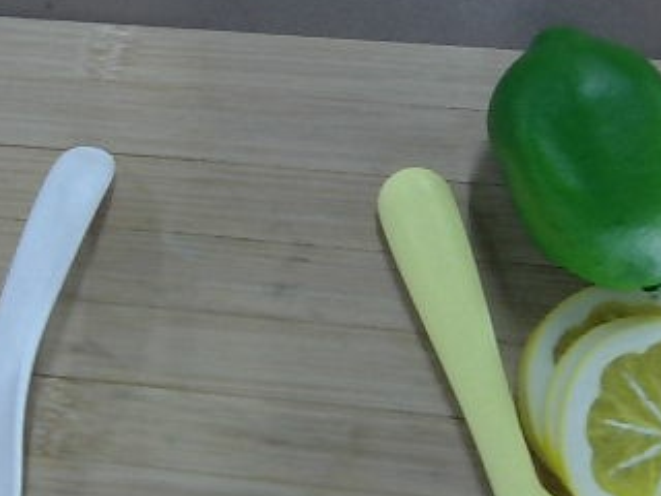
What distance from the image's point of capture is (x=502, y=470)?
0.267 metres

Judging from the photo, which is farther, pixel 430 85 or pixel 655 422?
pixel 430 85

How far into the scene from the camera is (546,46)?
0.252 metres

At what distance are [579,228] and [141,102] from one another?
0.453 feet

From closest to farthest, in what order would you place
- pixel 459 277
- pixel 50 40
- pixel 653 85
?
pixel 653 85 < pixel 459 277 < pixel 50 40

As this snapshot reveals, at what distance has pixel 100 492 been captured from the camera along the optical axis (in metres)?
0.281

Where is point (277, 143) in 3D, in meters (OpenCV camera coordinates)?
(-0.016, -0.032, 0.289)

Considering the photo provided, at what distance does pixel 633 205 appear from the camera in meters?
0.237

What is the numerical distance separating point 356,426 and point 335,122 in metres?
0.090

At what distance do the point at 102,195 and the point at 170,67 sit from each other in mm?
46

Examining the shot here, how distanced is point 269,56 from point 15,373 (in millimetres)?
120

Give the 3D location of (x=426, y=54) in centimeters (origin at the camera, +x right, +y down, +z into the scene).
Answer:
(3.0, -5.9, 29.0)

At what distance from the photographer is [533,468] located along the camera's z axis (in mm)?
266

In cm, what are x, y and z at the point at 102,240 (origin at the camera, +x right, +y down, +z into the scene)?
(-6.9, -0.2, 28.9)

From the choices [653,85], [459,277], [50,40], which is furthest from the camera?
[50,40]

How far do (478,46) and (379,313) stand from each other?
0.093 meters

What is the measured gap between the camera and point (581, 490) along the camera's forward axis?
0.843 feet

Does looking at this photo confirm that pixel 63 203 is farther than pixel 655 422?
Yes

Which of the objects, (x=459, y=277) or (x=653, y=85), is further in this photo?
(x=459, y=277)

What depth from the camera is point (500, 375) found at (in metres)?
0.269

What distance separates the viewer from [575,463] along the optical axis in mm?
257

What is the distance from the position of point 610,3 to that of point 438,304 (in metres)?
0.116

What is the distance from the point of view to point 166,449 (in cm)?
28.1
